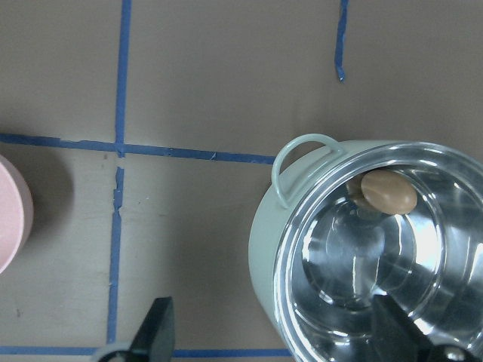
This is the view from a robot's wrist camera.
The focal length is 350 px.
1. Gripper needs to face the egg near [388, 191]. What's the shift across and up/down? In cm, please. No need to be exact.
right by 14 cm, up by 2 cm
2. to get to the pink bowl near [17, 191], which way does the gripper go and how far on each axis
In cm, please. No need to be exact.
left by 23 cm, up by 3 cm, forward by 17 cm
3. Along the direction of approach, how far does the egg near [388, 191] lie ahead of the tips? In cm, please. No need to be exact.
around 21 cm
